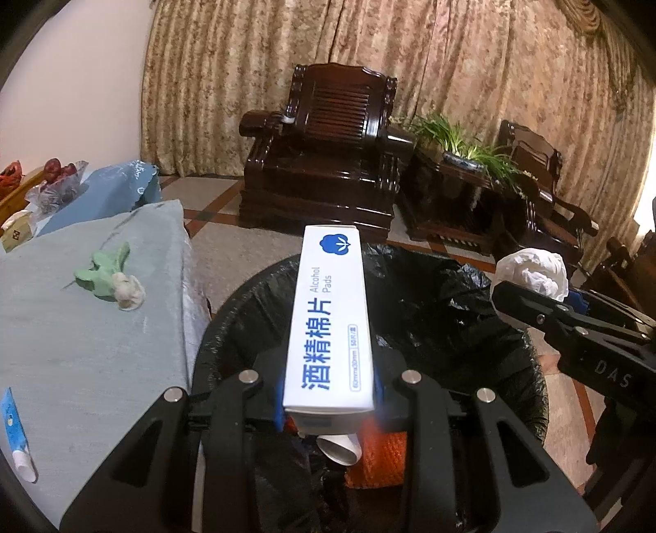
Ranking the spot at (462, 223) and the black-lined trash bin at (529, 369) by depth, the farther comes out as the spot at (462, 223).
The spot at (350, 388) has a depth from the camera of eight centimetres.
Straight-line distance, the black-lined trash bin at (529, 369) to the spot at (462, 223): one hundred fifty-four centimetres.
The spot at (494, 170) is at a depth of one hundred twenty-four centimetres.
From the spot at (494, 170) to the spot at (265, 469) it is one hundred seventy-two centimetres.
